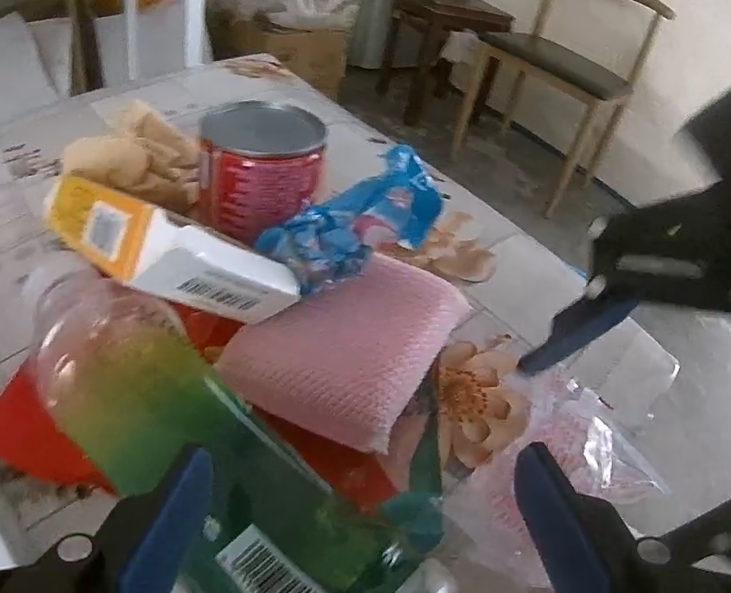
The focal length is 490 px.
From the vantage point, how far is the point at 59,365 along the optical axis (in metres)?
0.147

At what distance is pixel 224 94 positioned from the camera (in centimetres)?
46.0

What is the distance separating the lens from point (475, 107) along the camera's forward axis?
1.646 m

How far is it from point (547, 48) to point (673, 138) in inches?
19.70

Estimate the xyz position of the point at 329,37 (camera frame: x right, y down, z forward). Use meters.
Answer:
(-0.110, -0.831, 1.408)

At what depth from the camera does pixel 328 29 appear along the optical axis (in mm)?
1390

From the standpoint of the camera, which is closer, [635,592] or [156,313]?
[635,592]

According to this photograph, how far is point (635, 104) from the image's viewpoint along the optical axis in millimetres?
1342

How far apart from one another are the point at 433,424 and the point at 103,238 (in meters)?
0.165

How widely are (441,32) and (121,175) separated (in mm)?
1366

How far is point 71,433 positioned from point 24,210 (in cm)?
24.8

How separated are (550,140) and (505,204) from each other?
0.541 metres

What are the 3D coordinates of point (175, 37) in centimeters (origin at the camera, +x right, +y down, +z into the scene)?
(-61.4, -85.9, 135.7)

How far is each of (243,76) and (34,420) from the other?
44.7 centimetres

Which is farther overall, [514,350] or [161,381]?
[514,350]

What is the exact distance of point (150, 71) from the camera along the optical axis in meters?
1.368

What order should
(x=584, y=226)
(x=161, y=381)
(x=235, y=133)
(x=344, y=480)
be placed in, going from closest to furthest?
1. (x=161, y=381)
2. (x=344, y=480)
3. (x=235, y=133)
4. (x=584, y=226)

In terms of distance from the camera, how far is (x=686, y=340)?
1.079 metres

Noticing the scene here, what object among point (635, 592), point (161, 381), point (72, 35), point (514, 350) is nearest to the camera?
point (635, 592)

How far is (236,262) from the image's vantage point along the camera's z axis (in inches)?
7.35

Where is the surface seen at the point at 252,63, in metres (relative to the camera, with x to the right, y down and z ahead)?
(-0.136, -0.289, 0.542)

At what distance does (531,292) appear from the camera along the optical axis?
12.32 inches

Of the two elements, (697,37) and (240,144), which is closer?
(240,144)
